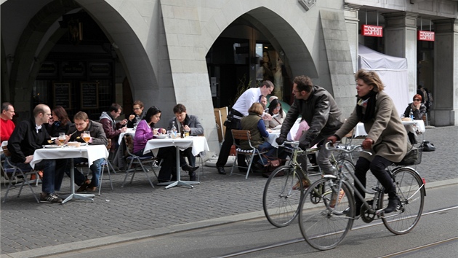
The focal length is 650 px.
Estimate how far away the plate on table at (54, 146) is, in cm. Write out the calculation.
Opposite edges: (42, 146), (63, 146)
Actual size ≈ 31.4 cm
Size in the image = 63 - 42 = 21 px
Distance = focal length × actual size / size in the image = 650 × 31.4 / 21 = 971.9 cm
